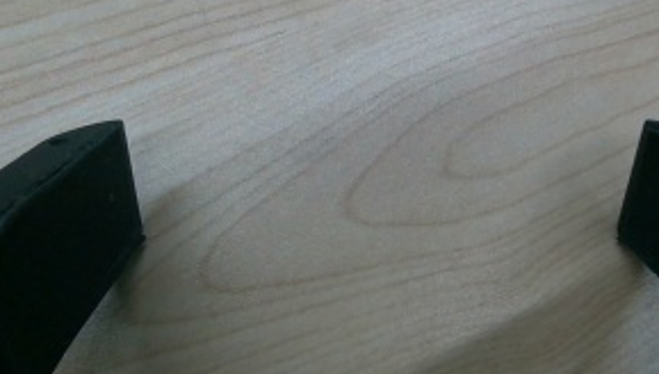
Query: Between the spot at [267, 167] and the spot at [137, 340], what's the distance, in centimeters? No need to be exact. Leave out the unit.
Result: 4
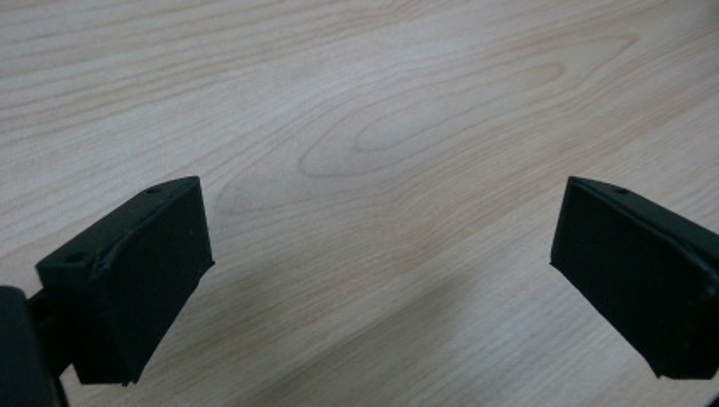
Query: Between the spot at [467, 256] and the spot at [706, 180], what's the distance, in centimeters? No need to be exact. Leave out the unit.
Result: 12
